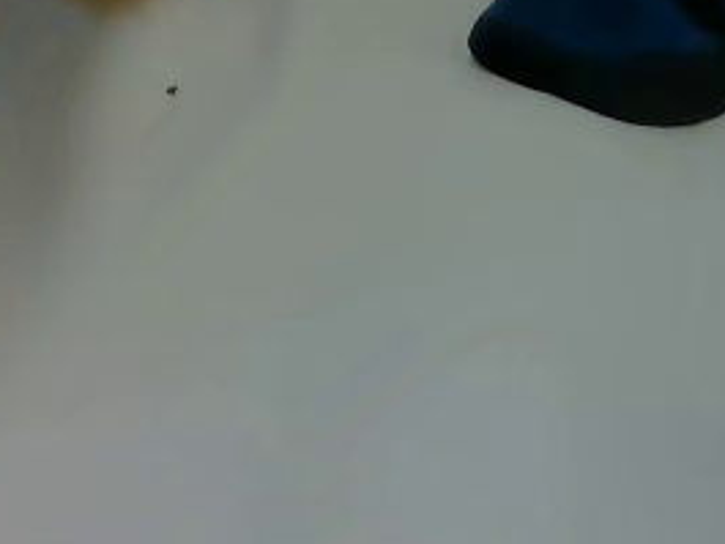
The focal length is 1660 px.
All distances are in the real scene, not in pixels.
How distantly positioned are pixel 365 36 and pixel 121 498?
0.191 metres

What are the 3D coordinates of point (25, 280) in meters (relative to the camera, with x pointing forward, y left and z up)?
(0.555, 0.110, -0.003)

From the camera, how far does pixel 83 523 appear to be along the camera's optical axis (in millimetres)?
509

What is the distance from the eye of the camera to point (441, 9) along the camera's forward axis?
603mm

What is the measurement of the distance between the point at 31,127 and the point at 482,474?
205 millimetres

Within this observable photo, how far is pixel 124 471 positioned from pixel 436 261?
12.1cm

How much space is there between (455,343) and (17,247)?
15.0 cm

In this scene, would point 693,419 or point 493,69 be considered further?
point 493,69

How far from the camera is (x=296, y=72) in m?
0.593

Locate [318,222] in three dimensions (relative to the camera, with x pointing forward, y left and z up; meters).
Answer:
(0.559, 0.015, 0.017)

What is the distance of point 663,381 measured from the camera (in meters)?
0.519

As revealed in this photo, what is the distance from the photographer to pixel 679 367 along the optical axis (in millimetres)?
521

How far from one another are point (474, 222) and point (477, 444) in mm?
82

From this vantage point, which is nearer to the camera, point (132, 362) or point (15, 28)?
point (132, 362)

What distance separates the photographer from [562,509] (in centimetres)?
50.0

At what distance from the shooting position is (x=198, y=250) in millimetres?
557

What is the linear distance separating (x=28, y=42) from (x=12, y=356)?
128mm

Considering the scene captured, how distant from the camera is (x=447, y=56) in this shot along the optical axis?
59.2 cm

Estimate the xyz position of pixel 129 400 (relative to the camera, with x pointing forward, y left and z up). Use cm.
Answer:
(52.9, 7.3, -4.0)

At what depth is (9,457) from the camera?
522 mm
